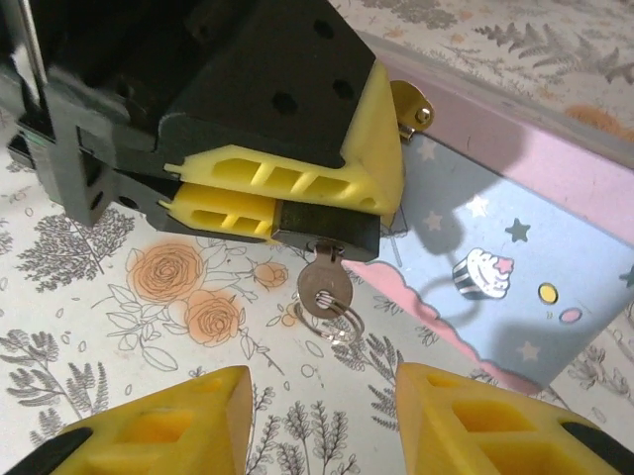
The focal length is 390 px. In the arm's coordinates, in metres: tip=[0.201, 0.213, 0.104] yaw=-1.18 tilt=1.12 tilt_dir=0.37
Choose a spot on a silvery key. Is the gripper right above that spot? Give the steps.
Silvery key: pixel (322, 287)
Spot straight below the gripper: (315, 453)
Gap right in the picture ≈ 0.000 m
Gap up in the picture ≈ 0.025 m
Picture right, in the arm's axes = (cos(yaw), sin(yaw)) = (cos(-1.18), sin(-1.18)) = (0.381, -0.925)
Picture up, in the arm's axes = (-sin(yaw), cos(yaw)) = (0.925, 0.381)
Move = gap right × picture right + gap up × picture up = 0.000 × (0.381, -0.925) + 0.025 × (0.925, 0.381) = (0.023, 0.010) m
New position = tip + move = (0.201, 0.213) + (0.023, 0.010) = (0.224, 0.223) m
Length of the move = √(0.023² + 0.010²) = 0.025 m
Lined up (within 0.02 m)? 0.025 ≥ 0.02, so no
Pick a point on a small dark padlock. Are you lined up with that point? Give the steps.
Small dark padlock: pixel (327, 235)
Spot straight below the gripper: (315, 453)
Gap right in the picture ≈ 0.001 m
Gap up in the picture ≈ 0.035 m
Picture right, in the arm's axes = (cos(yaw), sin(yaw)) = (cos(-1.18), sin(-1.18)) = (0.381, -0.925)
Picture up, in the arm's axes = (-sin(yaw), cos(yaw)) = (0.925, 0.381)
Move = gap right × picture right + gap up × picture up = 0.001 × (0.381, -0.925) + 0.035 × (0.925, 0.381) = (0.033, 0.012) m
New position = tip + move = (0.201, 0.213) + (0.033, 0.012) = (0.234, 0.225) m
Length of the move = √(0.033² + 0.012²) = 0.035 m
Lined up (within 0.02 m)? 0.035 ≥ 0.02, so no
